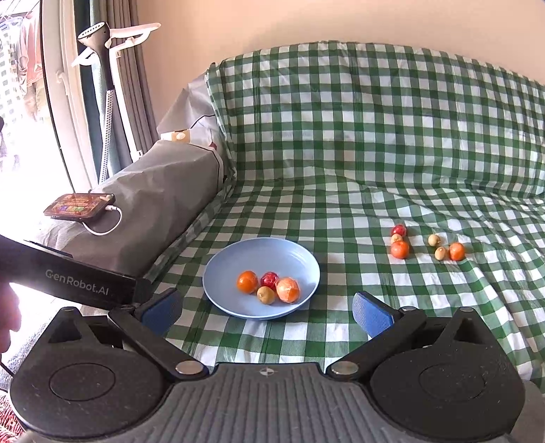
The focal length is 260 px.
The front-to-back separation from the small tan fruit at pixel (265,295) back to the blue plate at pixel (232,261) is 8.9 centimetres.
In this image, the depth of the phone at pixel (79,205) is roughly 38.4 centimetres.
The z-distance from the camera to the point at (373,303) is 10.7 centimetres.
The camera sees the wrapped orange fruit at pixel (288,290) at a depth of 38.6 centimetres.
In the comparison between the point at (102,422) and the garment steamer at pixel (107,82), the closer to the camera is the point at (102,422).
